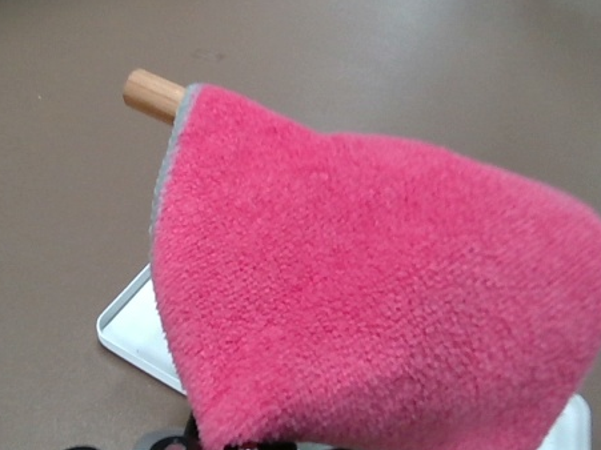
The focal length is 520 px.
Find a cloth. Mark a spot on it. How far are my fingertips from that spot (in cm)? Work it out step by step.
Where the fingertips would meet: pixel (223, 408), depth ~ 16.4 cm
Cloth: pixel (399, 300), depth ~ 11.7 cm
Forward = object depth - fingertip depth = 11.7 - 16.4 = -4.7 cm
Right of the fingertips ~ 4.3 cm
Down from the fingertips ~ -4.3 cm
Straight-line distance = sqrt(forward**2 + right**2 + down**2) = sqrt((-4.7)**2 + 4.3**2 + (-4.3)**2) = 7.7 cm
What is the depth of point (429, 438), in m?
0.122
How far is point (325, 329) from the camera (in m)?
0.120
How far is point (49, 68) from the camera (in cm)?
42.5
